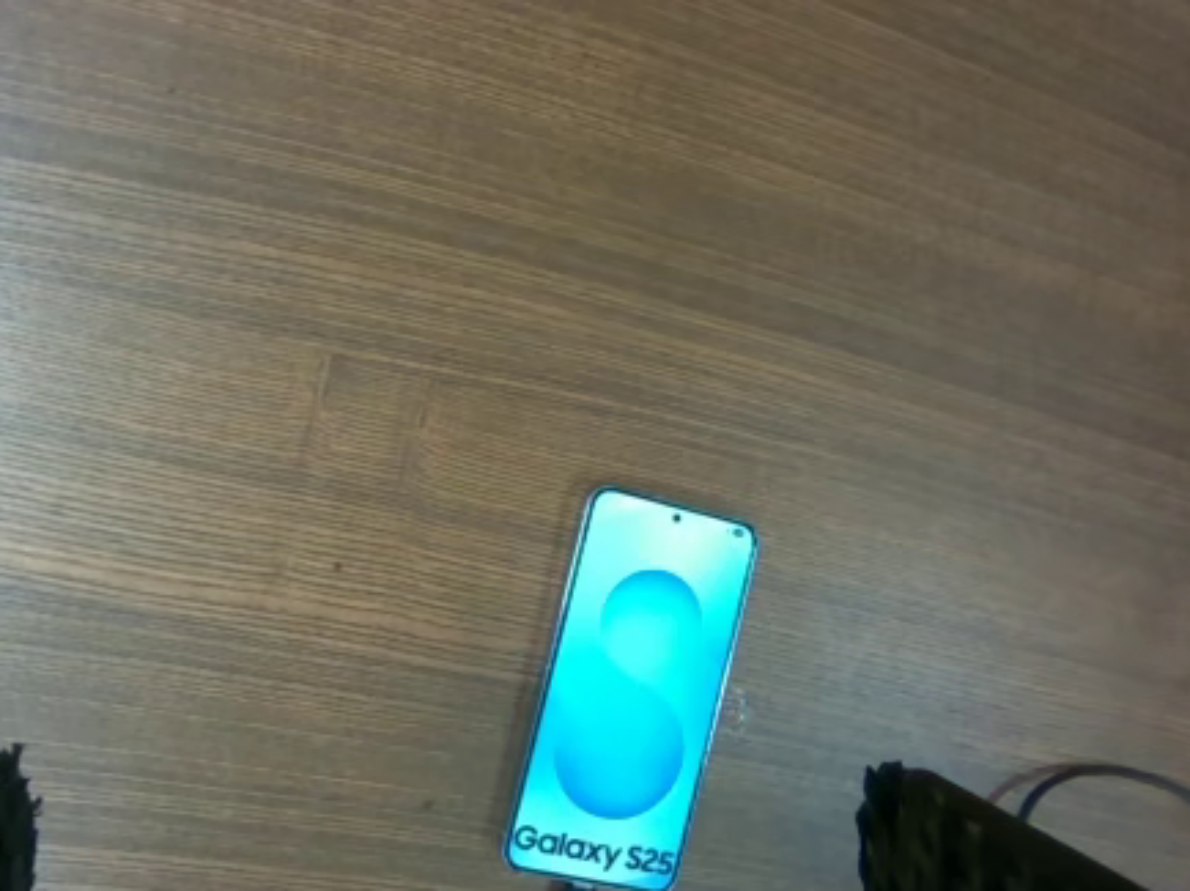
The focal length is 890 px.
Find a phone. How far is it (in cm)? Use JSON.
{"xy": [662, 574], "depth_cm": 33.5}
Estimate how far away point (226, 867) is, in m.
0.312
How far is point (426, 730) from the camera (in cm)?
32.7
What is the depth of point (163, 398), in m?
0.307
